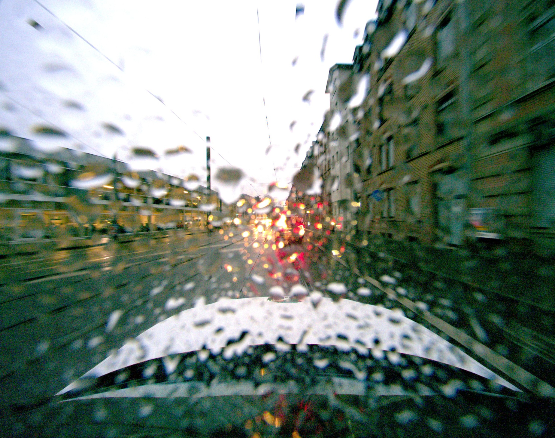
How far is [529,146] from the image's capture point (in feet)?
20.0

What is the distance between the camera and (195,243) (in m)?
13.0

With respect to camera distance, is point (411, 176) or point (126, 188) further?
point (126, 188)

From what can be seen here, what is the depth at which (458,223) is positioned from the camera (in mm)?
8814

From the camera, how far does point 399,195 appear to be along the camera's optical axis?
12.5 m

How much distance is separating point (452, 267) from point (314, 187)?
116 ft

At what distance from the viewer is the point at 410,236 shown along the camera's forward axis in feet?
38.1

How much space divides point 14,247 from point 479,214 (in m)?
25.4

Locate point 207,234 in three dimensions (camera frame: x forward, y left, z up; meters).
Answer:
(27.83, 9.86, -2.18)

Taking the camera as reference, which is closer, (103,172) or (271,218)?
(271,218)

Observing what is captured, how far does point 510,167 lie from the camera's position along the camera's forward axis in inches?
255

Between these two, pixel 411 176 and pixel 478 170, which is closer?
pixel 478 170

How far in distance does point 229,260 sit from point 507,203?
940 centimetres

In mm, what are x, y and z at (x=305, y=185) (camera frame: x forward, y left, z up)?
(53157, -6257, 8060)

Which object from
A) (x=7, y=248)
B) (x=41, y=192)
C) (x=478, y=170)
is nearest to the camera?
(x=478, y=170)

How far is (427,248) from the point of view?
29.6 feet

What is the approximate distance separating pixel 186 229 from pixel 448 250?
29.4 m

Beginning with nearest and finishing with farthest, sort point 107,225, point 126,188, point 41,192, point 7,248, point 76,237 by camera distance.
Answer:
1. point 7,248
2. point 41,192
3. point 76,237
4. point 107,225
5. point 126,188

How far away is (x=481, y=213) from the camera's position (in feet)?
23.3

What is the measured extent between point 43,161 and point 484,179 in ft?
88.2

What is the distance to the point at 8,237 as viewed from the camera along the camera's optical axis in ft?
45.6

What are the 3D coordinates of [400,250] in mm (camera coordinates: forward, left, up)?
(9069, -5190, -1415)

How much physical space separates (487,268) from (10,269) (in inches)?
971
